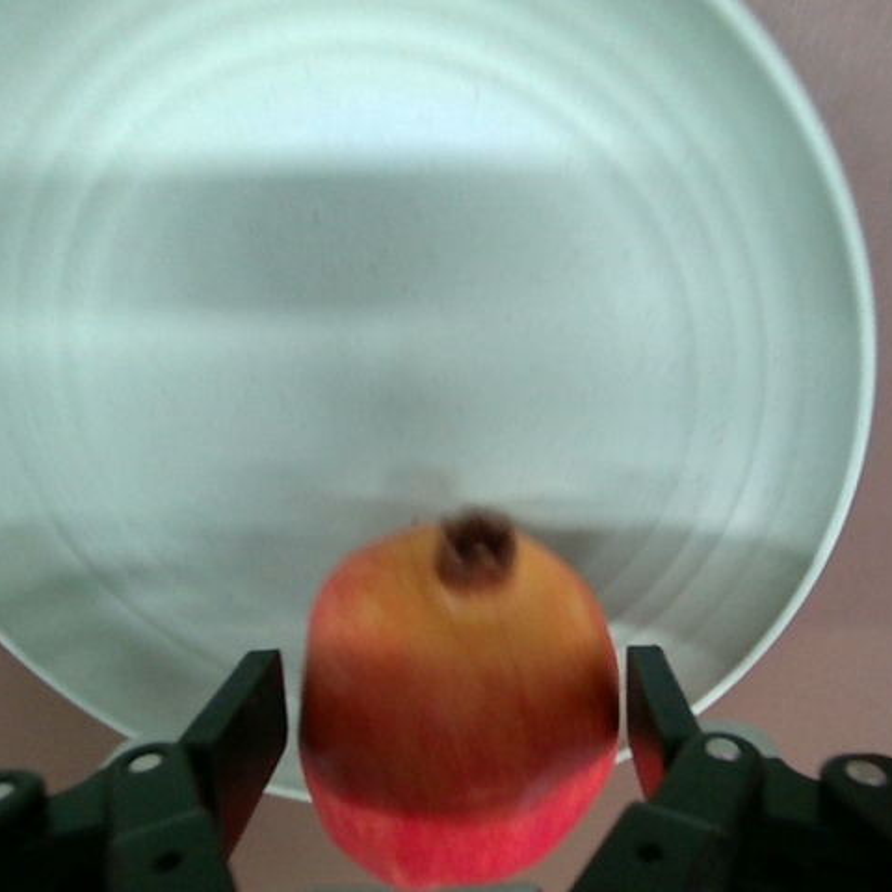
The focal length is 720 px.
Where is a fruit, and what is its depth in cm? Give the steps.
Location: (459, 682)
Endpoints: (303, 699), (617, 699)
Span in the image = 617 - 303 = 314 px
Physical span: about 6.5 cm
Depth = focal length * physical span / span in the image = 720 * 6.5 / 314 = 14.9 cm
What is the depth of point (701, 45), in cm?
14.4
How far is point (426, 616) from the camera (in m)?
0.143
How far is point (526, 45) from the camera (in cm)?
14.8
